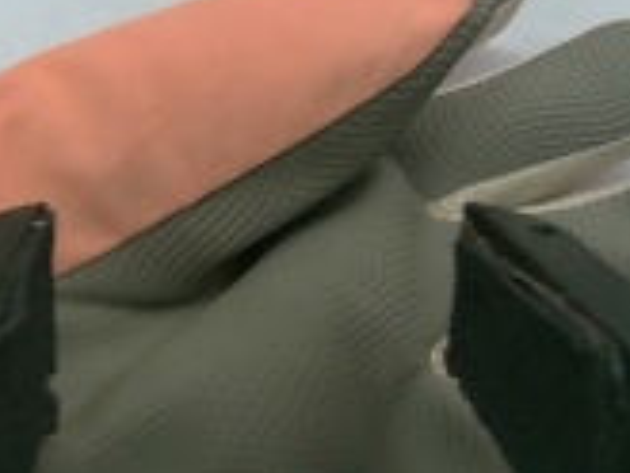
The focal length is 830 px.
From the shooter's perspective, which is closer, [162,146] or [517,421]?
[517,421]

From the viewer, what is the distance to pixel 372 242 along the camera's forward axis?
12.2cm

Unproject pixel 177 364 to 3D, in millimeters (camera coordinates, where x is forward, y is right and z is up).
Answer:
(103, -17, -16)

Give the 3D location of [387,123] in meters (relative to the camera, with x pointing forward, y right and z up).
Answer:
(0.140, 0.011, 0.019)

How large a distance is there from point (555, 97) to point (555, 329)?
8.4 centimetres

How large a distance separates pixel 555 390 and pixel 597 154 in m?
0.083

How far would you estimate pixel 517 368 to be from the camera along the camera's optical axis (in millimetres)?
88

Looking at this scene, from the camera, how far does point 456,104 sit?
0.506 ft

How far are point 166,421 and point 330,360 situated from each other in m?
0.026

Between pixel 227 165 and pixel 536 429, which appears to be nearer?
pixel 536 429

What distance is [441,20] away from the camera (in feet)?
0.458

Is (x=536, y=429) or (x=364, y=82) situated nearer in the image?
(x=536, y=429)

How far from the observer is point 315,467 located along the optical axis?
0.118m

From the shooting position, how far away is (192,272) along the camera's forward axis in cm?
13.4

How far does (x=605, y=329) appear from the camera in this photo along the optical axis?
7.7cm

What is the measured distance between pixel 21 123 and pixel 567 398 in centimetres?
9.6

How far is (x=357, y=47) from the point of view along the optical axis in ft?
0.447

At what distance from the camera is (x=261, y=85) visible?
5.31 inches

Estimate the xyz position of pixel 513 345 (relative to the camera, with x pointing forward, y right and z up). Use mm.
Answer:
(88, 20, -11)

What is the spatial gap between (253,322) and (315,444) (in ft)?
0.063
